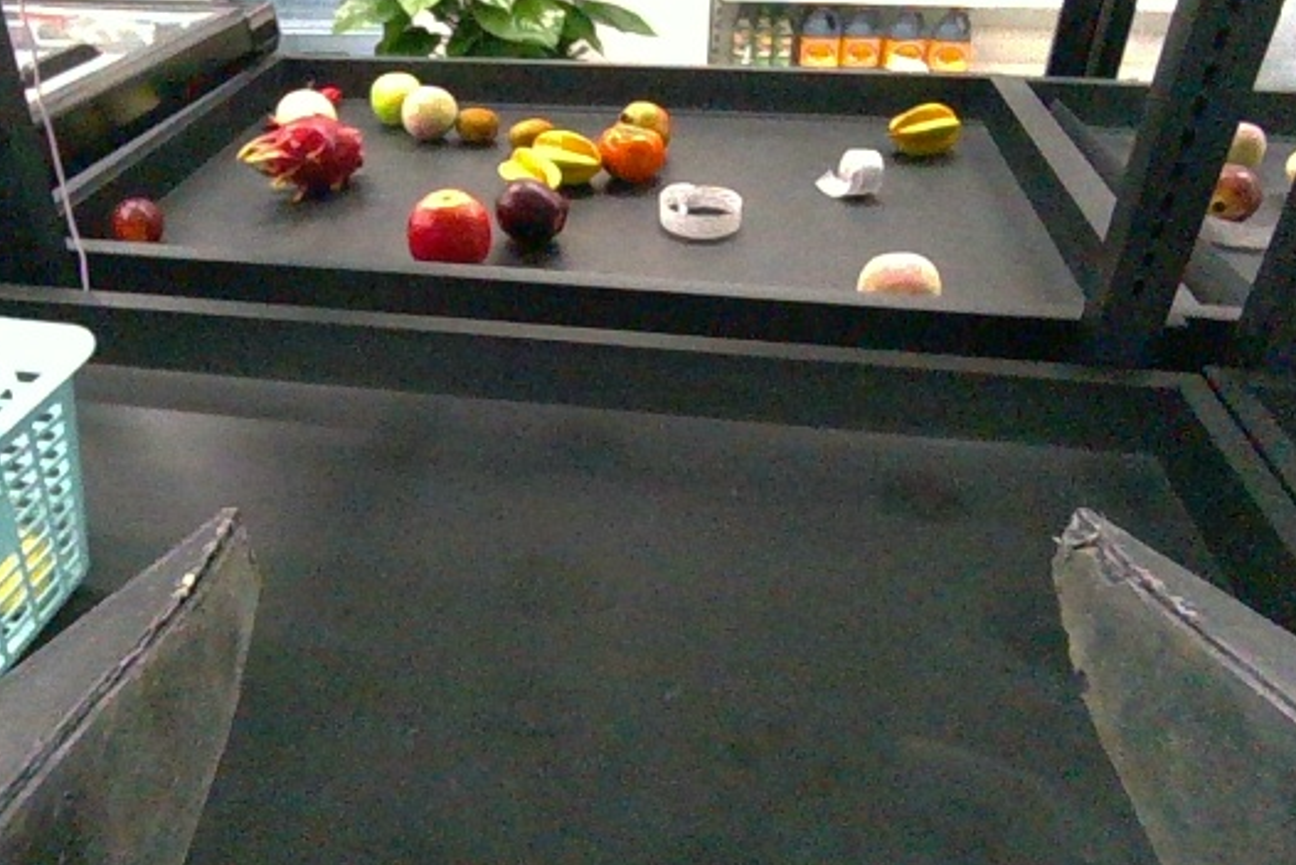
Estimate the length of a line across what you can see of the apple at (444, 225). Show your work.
Actual span ≈ 9.2 cm
Edge pixels: (407, 225), (491, 225)
Span in pixels = 491 - 407 = 84 px
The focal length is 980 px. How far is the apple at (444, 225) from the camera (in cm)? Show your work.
Distance = focal length · actual span / span in pixels = 980 · 9.2 / 84 = 107.3 cm
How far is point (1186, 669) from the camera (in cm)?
8.0
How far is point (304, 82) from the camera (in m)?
1.64
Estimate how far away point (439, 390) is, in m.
0.89
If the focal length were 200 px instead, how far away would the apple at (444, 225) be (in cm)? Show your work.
Distance = focal length · actual span / span in pixels = 200 · 9.2 / 84 = 21.9 cm
